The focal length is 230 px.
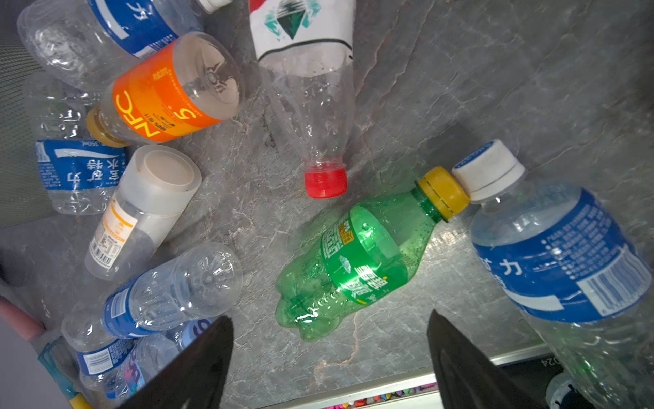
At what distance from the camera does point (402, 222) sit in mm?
144

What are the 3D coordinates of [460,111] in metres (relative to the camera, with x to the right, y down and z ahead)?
(0.092, -0.057, 0.162)

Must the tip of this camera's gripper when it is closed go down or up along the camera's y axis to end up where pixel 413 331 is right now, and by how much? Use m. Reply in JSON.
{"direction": "down", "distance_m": 0.064}

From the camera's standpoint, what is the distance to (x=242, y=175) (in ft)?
0.757

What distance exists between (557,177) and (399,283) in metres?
0.125

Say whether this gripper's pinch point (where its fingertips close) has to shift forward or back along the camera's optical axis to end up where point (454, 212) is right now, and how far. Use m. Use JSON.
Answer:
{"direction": "forward", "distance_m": 0.046}

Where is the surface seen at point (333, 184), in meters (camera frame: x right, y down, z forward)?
(0.002, -0.008, 0.162)

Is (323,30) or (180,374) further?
(323,30)

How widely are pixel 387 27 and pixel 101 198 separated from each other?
0.320 metres

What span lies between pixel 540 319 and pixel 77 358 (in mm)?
503

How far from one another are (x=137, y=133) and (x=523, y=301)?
0.993 ft

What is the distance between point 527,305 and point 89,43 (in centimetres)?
34.8

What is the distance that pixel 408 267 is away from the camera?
14.7 centimetres

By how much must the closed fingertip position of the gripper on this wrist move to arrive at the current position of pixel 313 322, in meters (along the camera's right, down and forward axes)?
(-0.012, 0.038, 0.078)

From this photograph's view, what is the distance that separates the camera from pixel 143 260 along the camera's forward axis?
0.858 feet

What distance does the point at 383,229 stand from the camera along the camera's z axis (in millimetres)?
144

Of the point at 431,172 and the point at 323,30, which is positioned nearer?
the point at 323,30

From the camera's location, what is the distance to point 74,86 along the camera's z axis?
21.9 cm

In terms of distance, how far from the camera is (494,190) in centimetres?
12.7

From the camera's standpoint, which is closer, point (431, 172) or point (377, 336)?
point (431, 172)

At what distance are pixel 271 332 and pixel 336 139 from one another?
0.226 m

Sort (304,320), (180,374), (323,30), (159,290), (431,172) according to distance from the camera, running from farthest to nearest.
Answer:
(159,290) → (304,320) → (431,172) → (323,30) → (180,374)

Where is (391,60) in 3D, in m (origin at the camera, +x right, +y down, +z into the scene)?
(0.045, -0.094, 0.169)

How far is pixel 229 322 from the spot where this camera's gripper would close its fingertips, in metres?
0.042

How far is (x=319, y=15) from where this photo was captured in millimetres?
125

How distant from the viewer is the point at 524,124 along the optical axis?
0.153 m

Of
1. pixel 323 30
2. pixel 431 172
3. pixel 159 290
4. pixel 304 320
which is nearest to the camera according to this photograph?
pixel 323 30
